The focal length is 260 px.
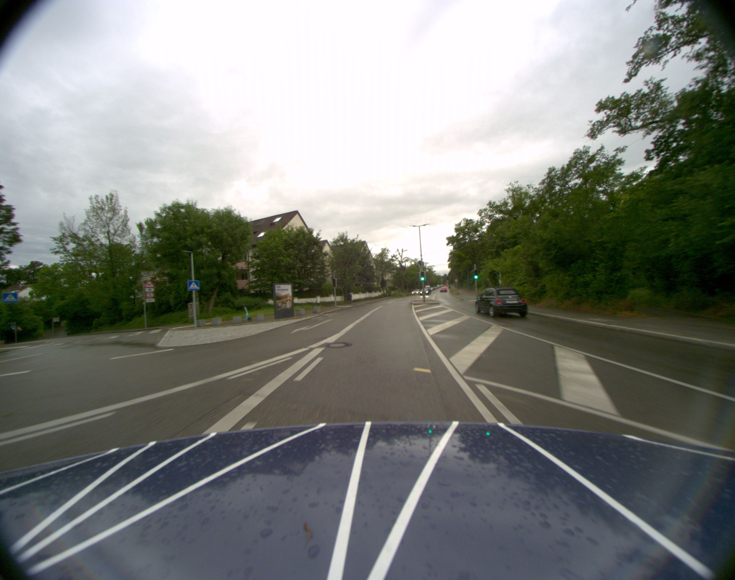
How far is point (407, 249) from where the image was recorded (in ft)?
204

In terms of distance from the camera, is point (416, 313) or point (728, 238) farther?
point (416, 313)

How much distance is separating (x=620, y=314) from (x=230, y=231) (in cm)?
2556

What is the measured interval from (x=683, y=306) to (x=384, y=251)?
206 ft

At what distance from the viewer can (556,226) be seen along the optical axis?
13.9 meters

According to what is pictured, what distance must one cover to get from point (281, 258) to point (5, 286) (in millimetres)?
19046

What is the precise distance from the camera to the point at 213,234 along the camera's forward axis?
72.4ft

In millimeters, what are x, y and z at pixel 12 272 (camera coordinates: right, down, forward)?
(-23871, -1401, 17281)

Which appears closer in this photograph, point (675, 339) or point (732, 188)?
point (675, 339)

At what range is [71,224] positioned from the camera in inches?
1239

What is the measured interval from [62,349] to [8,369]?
18.3 ft

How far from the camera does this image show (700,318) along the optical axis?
10958mm

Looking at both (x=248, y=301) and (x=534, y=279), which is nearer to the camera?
(x=534, y=279)

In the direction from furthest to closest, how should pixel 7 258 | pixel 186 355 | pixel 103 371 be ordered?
pixel 7 258, pixel 186 355, pixel 103 371

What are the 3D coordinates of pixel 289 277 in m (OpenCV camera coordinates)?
(-8.69, -1.71, 28.15)

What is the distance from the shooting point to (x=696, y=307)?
38.4 ft

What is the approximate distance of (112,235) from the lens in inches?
1275

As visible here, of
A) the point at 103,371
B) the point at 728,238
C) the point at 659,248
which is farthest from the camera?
the point at 659,248

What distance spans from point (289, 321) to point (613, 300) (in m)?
17.5

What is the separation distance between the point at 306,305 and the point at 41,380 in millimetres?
20673

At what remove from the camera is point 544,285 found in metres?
16.4

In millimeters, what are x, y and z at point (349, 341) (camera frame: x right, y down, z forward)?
(-641, 1601, 8430)

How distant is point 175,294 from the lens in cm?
2654
